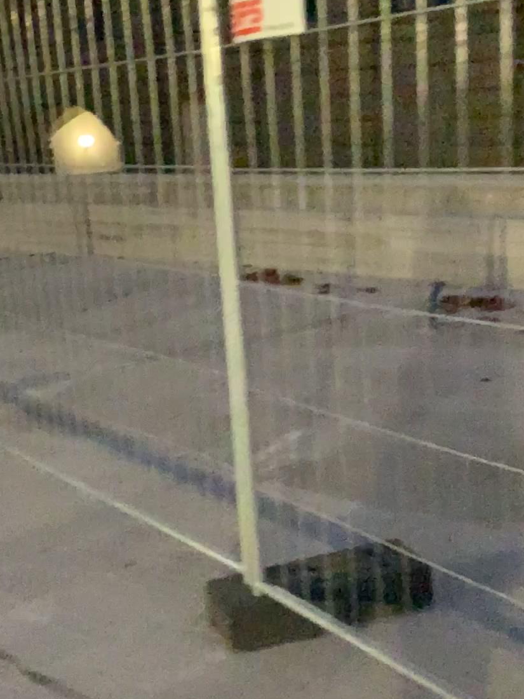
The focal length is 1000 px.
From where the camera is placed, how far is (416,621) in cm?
248

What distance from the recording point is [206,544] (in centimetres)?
352

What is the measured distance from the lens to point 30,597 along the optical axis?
328cm

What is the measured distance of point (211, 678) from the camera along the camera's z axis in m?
2.72

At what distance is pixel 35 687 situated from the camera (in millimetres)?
2727

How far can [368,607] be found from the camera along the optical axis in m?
2.62

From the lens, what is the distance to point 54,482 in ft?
14.1

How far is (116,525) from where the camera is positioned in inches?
149
